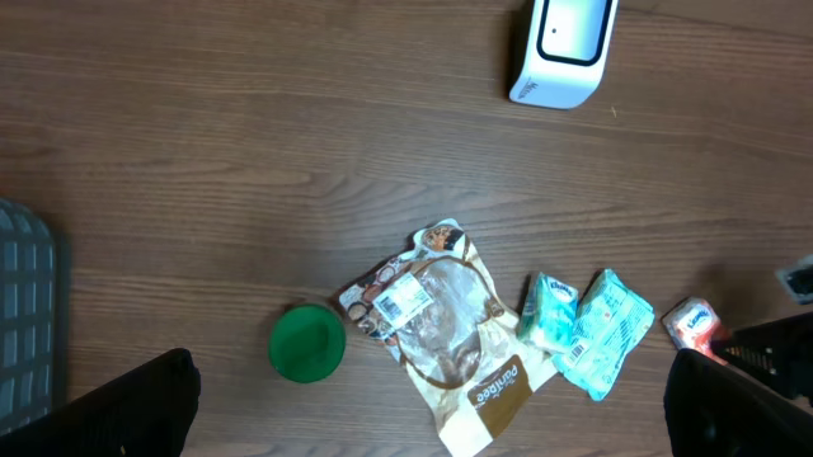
**Question:** In a mirrored, selfie-style preview of this shot, which way from the teal packet at (x=549, y=311) is the green lid: right or left?
A) left
B) right
**Answer:** B) right

**Question:** If you scanned the image starting at its left edge, which would you reach last, the green lid or the teal packet at (x=549, y=311)?
A) the teal packet
B) the green lid
**Answer:** A) the teal packet

